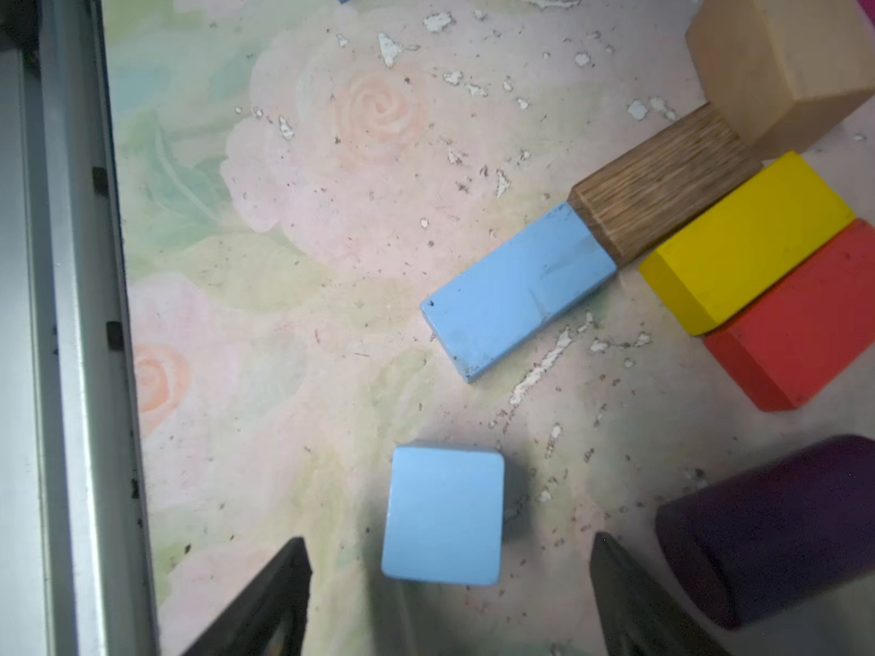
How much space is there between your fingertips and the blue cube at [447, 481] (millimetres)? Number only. 17
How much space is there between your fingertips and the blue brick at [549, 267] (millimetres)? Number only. 85
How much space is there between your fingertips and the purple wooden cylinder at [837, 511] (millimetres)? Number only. 101
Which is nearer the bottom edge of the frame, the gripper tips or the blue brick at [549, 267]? the gripper tips
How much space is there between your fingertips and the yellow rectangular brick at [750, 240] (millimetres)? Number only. 130
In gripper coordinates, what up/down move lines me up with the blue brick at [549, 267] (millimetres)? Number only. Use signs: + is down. -54
